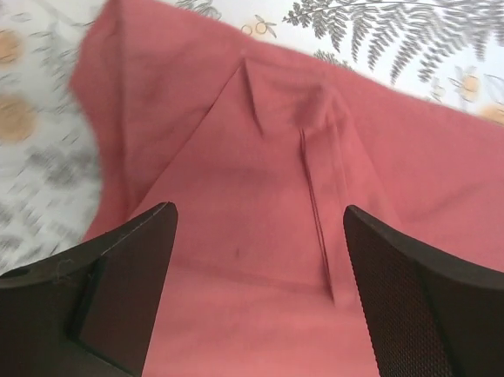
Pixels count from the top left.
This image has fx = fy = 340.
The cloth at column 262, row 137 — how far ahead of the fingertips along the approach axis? approx. 0.069 m
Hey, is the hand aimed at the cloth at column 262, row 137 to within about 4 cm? yes
